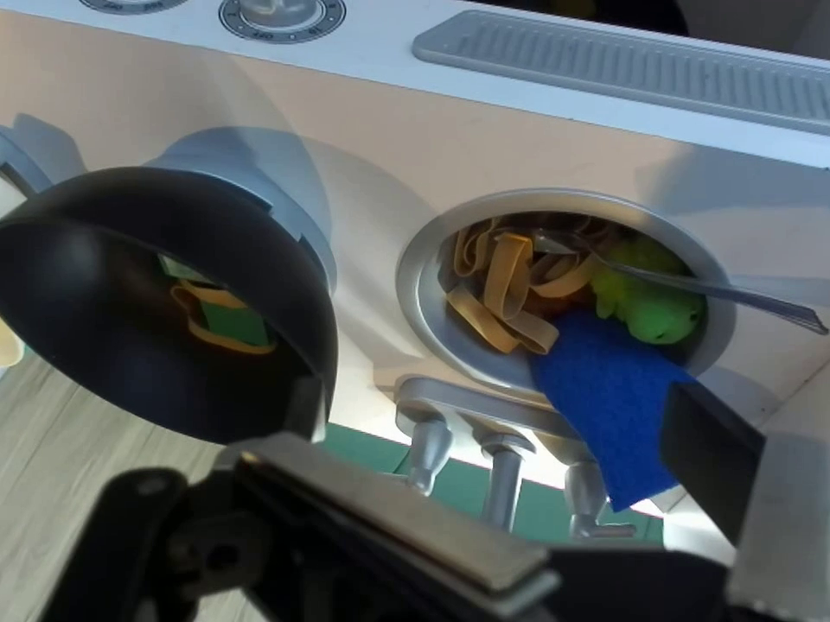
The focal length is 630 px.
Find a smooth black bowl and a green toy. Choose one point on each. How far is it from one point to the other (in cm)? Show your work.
Smooth black bowl: at (75, 283), depth ≈ 31.3 cm
Green toy: at (660, 312), depth ≈ 30.2 cm
Gap in the image plane ≈ 28.4 cm
Depth gap = 31.3 - 30.2 = 1.1 cm
Distance = √(gap in the image plane² + depth gap²) = √(28.4² + 1.1²) = 28.4 cm
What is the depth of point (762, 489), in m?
0.103
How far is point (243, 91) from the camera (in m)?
0.276
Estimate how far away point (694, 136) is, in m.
0.237
